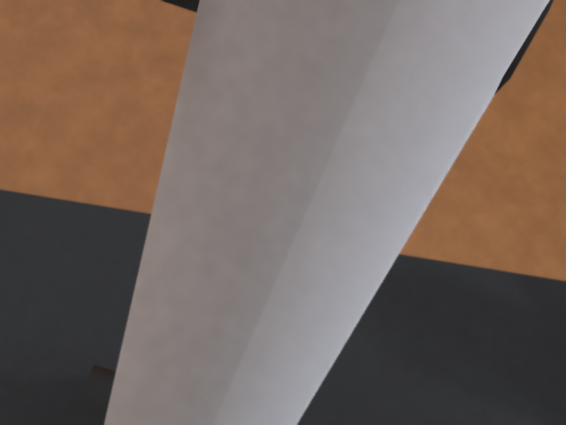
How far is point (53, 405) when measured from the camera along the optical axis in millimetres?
678

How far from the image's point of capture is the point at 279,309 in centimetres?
32.8

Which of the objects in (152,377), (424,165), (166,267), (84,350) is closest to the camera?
(424,165)

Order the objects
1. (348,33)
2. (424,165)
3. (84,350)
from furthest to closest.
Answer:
(84,350) → (424,165) → (348,33)

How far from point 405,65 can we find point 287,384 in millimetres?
168

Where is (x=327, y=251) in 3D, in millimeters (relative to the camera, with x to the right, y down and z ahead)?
(12, 11, 301)

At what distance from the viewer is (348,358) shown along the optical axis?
0.72 m

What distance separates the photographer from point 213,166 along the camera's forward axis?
0.29 meters

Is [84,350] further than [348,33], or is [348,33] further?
[84,350]

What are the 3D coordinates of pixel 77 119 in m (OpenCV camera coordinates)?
(-0.333, -0.150, 1.824)

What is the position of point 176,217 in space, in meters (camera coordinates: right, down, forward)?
(-0.030, 0.001, 0.322)

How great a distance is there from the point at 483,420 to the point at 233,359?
0.40 meters

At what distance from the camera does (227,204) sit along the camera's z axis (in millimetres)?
296

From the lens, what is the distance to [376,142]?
0.853 ft

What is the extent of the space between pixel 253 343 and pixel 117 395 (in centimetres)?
12.6

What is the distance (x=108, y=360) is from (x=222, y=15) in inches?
18.50

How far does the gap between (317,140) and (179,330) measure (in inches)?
4.78

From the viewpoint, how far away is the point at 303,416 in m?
0.70

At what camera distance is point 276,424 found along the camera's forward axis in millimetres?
414

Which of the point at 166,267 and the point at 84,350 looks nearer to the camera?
the point at 166,267

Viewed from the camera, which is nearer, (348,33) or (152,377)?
(348,33)

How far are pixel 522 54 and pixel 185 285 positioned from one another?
129mm

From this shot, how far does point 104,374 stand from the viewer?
569 millimetres
